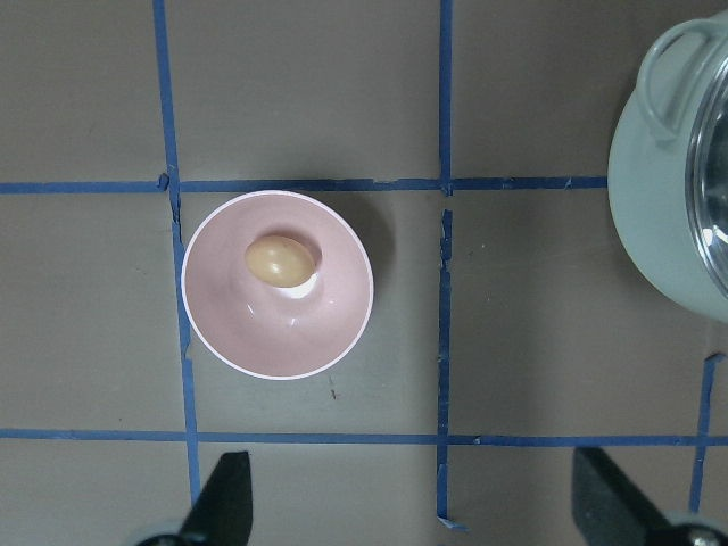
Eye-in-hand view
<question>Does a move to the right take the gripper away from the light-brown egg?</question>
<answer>yes</answer>
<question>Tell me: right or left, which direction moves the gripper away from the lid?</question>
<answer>left</answer>
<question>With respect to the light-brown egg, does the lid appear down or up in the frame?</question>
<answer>up</answer>
